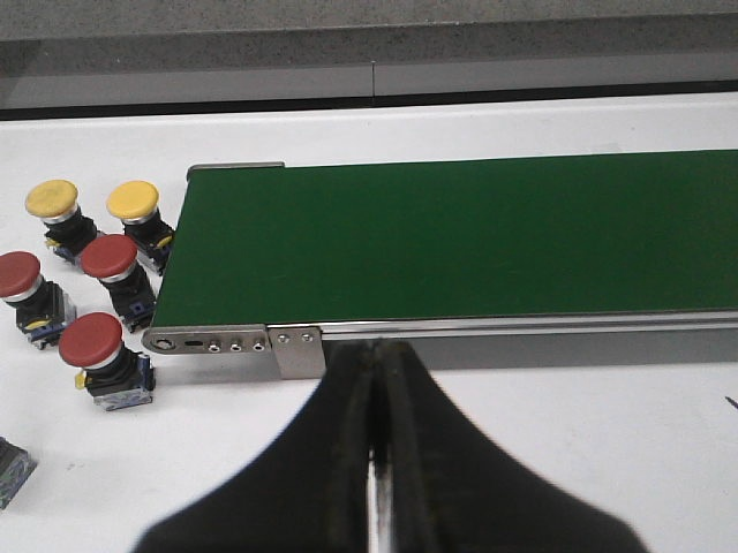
Q1. I want the one farther from the camera, the yellow button at (52, 198) or the red button at (93, 336).
A. the red button B. the yellow button
A1. B

Q2. Tell me if the yellow button at (52, 198) would slide into a 0.8 inches opening without touching the sides.
A. Yes B. No
A2. B

